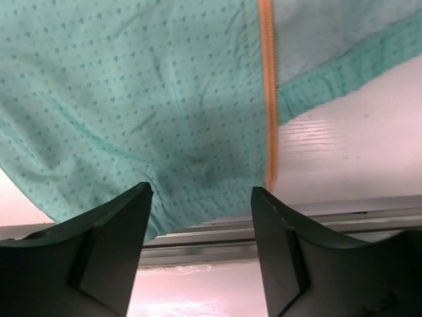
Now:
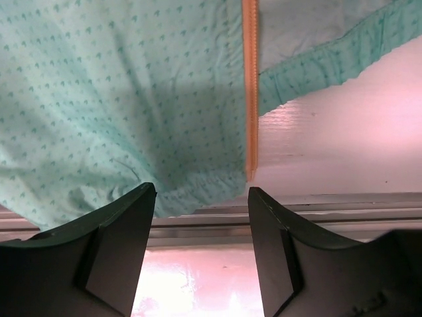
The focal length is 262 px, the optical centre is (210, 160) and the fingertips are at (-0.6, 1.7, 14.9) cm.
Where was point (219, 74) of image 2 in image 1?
[241, 90]
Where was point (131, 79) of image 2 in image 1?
[164, 93]
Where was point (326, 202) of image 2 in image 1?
[387, 208]
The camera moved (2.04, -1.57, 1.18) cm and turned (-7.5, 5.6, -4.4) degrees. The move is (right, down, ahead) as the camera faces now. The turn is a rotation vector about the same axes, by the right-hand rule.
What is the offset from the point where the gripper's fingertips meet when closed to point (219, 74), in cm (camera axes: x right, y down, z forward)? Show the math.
Match in image 1: (241, 90)
Lens distortion: small
With the camera's turn undone = (241, 90) rotated by (7.5, -5.6, 4.4) degrees = (223, 54)
Parallax in y = 54 - 74 = -20 px
Pixels from centre = 54 - 160 = -106 px
Depth = (focal length × move down - pixels from centre × move ahead) / parallax = (262 × (-1.57) - (-106) × 1.18) / (-20) = (-411.34 - (-125.08)) / (-20) = -286.26 / (-20) = 14.3 cm
Right of the camera = (x - centre x) × depth / focal length = (219 - 210) × 14.3 / 262 = 0.5 cm
Down from the camera = (y - centre y) × depth / focal length = (74 - 160) × 14.3 / 262 = -4.7 cm
Offset = (right, down, depth) - fingertips = (0.5, -4.7, 14.3) - (-0.6, 1.7, 14.9) = (1.1, -6.4, -0.6) cm
Would the fingertips close on that exact spot? no
